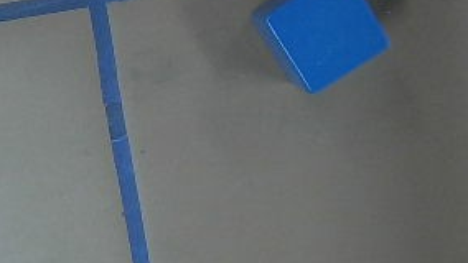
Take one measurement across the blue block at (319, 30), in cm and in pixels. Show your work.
Real span ~ 5.4 cm
Edge pixels: (277, 56), (367, 2)
Apparent span = sqrt((367 - 277)**2 + (56 - 2)**2) = 105 px
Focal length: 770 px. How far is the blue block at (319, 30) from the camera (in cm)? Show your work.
Distance from the camera = focal length * real span / apparent span = 770 * 5.4 / 105 = 39.6 cm
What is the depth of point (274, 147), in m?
0.455
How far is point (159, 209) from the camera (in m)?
0.458
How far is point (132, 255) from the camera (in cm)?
46.2
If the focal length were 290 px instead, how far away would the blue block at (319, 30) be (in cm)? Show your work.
Distance from the camera = focal length * real span / apparent span = 290 * 5.4 / 105 = 14.9 cm
